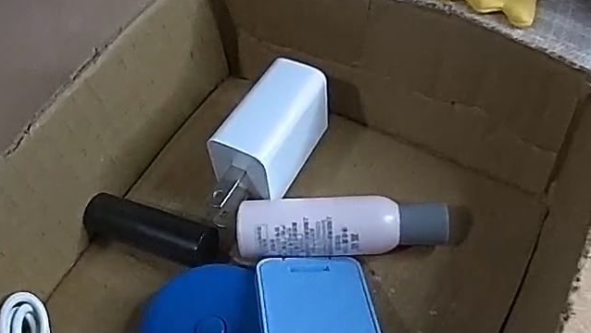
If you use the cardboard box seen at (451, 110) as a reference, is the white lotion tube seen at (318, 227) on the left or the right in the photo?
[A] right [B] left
B
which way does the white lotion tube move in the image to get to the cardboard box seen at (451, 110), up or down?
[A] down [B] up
B
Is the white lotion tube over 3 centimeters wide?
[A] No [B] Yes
A
